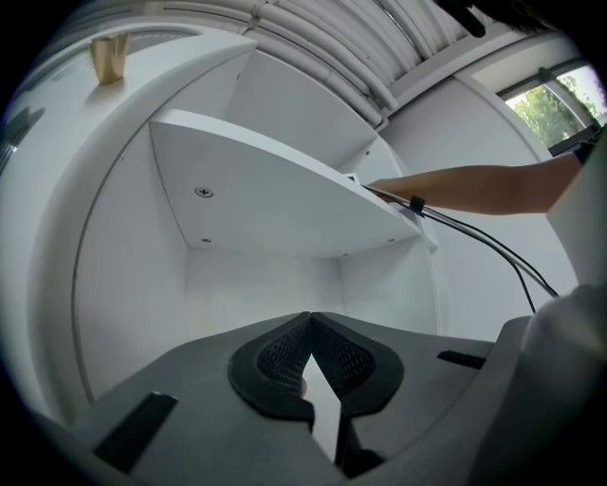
Tell me the distance between the camera and the white shelf board seen at (276, 205). No need to be exact.
Answer:
Seen from the camera, the white shelf board seen at (276, 205) lies at a depth of 0.13 m.
Tell me the distance between the camera and the surface at (220, 122). No need to be exact.
Answer:
Seen from the camera, the surface at (220, 122) lies at a depth of 0.06 m.
Tell me the distance between the camera and the surface at (265, 286). No need to be exact.
Answer:
Seen from the camera, the surface at (265, 286) lies at a depth of 0.29 m.
Tell me the distance between the camera and the surface at (373, 328). No need to be exact.
Answer:
Seen from the camera, the surface at (373, 328) lies at a depth of 0.07 m.
Tell me the distance between the camera and the surface at (299, 289). No need to be exact.
Answer:
Seen from the camera, the surface at (299, 289) lies at a depth of 0.33 m.
Tell me the distance between the camera and the surface at (255, 285). No need to be exact.
Answer:
Seen from the camera, the surface at (255, 285) lies at a depth of 0.28 m.
